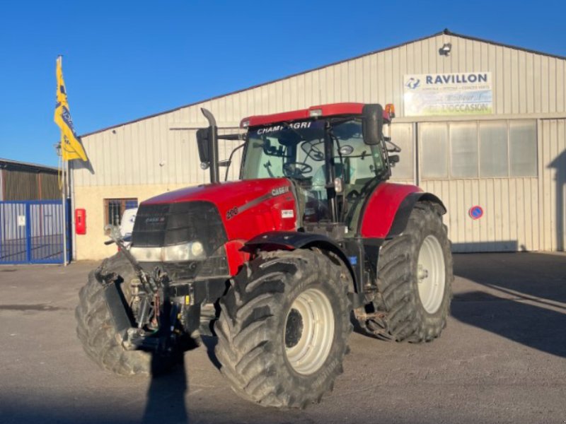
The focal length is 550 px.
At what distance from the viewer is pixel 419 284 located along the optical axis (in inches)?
259

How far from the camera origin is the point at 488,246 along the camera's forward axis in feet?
51.5

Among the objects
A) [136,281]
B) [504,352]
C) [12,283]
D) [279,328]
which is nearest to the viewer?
[279,328]

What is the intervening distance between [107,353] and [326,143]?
2946mm

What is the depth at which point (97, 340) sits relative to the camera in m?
4.88

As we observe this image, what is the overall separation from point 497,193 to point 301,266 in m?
12.8

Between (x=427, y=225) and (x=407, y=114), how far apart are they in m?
9.99

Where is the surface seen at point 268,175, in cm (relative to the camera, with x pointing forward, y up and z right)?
(595, 40, -16)

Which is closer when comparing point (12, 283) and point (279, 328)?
point (279, 328)

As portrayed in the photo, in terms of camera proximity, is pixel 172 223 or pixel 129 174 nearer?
pixel 172 223

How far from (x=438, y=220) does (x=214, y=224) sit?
331 cm

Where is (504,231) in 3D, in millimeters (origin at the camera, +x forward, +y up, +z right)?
(15633, -558, 6337)

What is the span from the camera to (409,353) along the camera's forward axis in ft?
19.2

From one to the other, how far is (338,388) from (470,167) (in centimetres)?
1223

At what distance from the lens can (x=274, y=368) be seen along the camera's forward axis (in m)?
3.98

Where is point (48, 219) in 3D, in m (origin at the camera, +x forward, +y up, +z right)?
(18.83, -0.26, -8.10)

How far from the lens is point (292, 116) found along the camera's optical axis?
19.2 ft

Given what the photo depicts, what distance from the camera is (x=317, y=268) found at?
4430mm

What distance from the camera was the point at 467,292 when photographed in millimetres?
9664

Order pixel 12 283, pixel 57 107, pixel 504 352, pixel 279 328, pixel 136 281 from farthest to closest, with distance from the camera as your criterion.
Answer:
pixel 57 107, pixel 12 283, pixel 504 352, pixel 136 281, pixel 279 328

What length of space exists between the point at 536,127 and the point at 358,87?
5153mm

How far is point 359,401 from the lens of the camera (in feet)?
14.8

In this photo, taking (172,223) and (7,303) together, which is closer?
(172,223)
